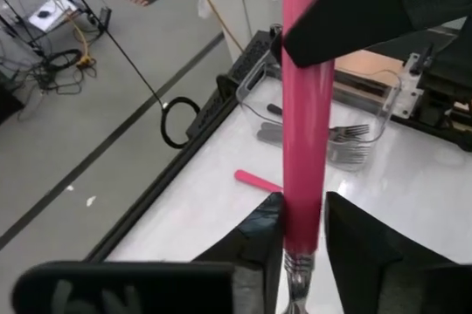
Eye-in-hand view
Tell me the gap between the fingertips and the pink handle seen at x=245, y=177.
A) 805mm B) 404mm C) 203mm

B

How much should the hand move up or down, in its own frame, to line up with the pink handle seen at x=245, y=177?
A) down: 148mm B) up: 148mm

A

